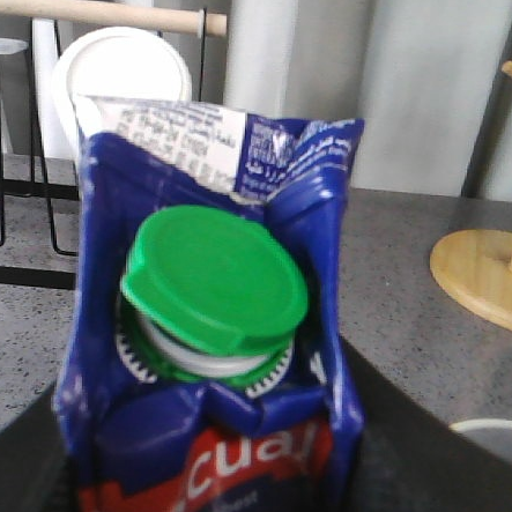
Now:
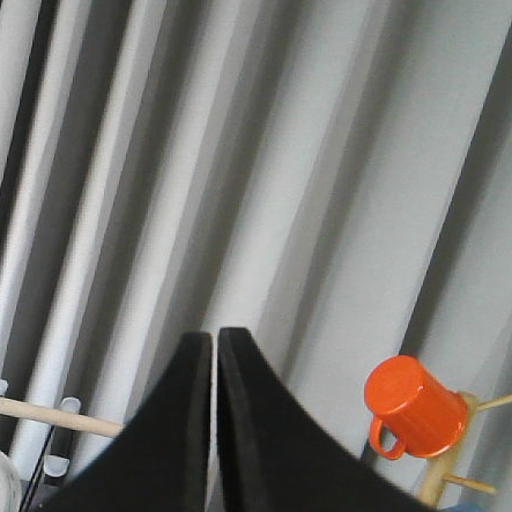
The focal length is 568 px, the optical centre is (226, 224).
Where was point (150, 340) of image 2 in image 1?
out of view
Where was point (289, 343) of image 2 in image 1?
out of view
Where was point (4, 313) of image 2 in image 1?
out of view
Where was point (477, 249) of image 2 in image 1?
out of view
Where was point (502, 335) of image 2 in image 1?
out of view
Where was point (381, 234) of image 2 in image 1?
out of view
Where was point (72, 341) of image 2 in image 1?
out of view
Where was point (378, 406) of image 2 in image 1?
out of view
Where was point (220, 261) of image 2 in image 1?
out of view
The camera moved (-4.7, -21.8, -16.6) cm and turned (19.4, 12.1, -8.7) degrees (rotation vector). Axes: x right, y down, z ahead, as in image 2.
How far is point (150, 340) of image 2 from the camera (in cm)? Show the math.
Same point in image 1: out of view, so can't triangulate
Estimated depth ≈ 64.1 cm
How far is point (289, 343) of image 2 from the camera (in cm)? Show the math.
Same point in image 1: out of view, so can't triangulate
Estimated depth ≈ 69.3 cm
